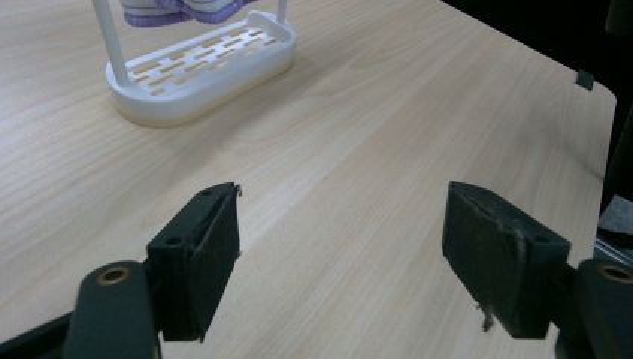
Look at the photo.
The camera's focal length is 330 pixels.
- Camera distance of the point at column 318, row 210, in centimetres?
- 21.6 cm, roughly.
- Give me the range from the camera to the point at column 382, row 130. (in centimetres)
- About 27.9 cm.
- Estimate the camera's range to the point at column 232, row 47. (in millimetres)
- Approximately 284 mm.
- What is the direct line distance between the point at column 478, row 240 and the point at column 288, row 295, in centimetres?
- The distance is about 12.3 cm.
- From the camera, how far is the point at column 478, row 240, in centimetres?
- 8.1 cm from the camera.
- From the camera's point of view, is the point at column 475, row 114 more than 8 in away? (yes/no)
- Yes.
